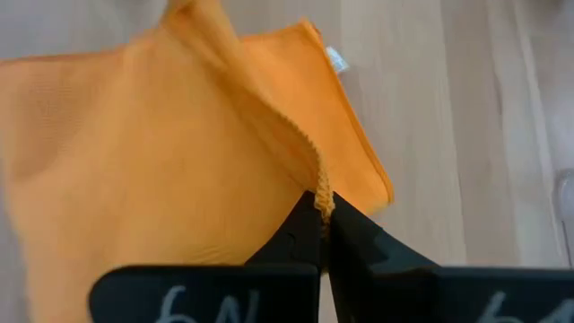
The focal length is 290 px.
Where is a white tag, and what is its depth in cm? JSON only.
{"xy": [339, 64], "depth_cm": 22.1}
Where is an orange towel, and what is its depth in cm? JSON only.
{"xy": [174, 133], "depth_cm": 17.5}
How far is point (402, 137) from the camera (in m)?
0.225
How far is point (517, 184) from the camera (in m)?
0.241
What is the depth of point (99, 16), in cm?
19.1
